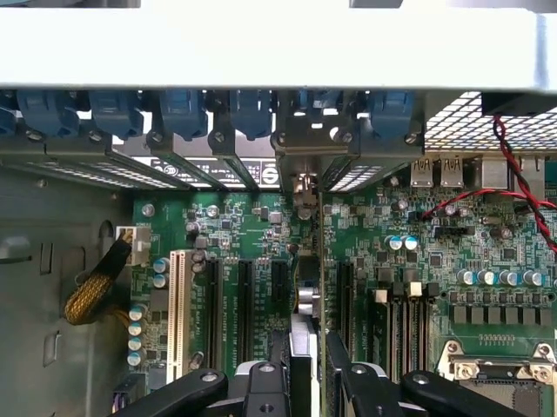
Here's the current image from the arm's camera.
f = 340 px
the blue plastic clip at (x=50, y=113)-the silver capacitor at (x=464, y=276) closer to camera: The blue plastic clip
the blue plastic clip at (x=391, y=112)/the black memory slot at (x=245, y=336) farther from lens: The black memory slot
